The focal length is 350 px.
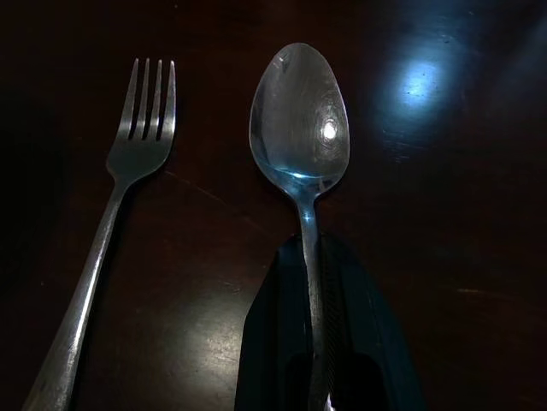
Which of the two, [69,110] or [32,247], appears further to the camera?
[69,110]

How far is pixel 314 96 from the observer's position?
127 millimetres

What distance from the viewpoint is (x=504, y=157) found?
140 millimetres

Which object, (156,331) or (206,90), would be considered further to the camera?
(206,90)

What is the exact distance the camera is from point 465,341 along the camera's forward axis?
10.3 cm

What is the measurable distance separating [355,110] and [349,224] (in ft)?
0.189

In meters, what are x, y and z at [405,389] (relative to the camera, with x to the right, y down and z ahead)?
(0.024, 0.034, 0.062)

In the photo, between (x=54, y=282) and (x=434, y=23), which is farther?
(x=434, y=23)

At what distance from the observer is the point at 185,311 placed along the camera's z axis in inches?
4.13

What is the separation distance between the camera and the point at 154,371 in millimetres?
96

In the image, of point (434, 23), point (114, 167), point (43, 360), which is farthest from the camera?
point (434, 23)

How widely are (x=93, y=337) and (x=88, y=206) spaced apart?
45 mm

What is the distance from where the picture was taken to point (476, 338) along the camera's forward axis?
103 millimetres

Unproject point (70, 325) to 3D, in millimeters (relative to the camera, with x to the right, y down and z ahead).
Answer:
(-57, 35, 96)

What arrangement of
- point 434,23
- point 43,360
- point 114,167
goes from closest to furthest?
point 43,360, point 114,167, point 434,23

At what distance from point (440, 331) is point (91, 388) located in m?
0.101

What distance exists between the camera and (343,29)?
0.186 metres

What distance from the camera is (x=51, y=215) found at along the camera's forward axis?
0.386 ft

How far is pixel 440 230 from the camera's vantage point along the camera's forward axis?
0.398 ft

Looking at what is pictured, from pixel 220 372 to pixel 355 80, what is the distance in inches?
5.32

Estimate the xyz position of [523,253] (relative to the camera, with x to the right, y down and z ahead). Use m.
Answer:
(0.085, 0.018, 0.118)

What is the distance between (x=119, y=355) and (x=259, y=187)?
0.068 metres

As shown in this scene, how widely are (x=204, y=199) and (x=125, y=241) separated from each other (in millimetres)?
30
